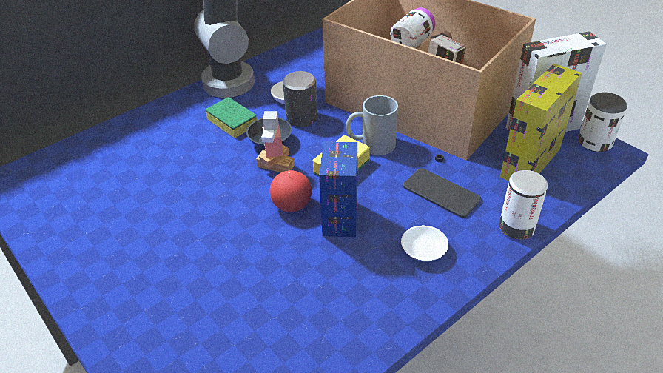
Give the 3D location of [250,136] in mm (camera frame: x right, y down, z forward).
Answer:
(-180, -111, 1355)

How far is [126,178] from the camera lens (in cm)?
129.4

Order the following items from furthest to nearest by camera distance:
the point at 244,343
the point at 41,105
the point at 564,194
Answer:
the point at 41,105, the point at 564,194, the point at 244,343

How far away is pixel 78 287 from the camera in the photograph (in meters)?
1.083

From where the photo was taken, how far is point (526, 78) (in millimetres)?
1264

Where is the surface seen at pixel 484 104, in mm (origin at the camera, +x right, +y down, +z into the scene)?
(315, -168, 1258)

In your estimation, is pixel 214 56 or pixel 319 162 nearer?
pixel 319 162

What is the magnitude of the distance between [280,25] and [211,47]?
376mm

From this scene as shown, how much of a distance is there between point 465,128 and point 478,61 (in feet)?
0.896

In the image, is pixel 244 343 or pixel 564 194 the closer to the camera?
pixel 244 343

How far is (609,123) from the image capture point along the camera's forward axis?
1.264m

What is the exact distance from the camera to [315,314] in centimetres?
102.9

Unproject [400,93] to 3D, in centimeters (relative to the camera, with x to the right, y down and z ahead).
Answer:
(14.9, -20.0, 131.7)

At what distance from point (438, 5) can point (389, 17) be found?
149mm

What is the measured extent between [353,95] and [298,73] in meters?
0.137

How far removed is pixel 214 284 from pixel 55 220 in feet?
1.240

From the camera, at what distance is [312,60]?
1628 mm

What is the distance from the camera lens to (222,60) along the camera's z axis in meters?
1.439

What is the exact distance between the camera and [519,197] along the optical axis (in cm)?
107.0

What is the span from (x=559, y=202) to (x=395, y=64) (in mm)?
435

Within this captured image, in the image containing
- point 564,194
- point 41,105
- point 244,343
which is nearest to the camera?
point 244,343

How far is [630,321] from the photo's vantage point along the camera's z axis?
1940 mm

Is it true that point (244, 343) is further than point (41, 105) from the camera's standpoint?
No
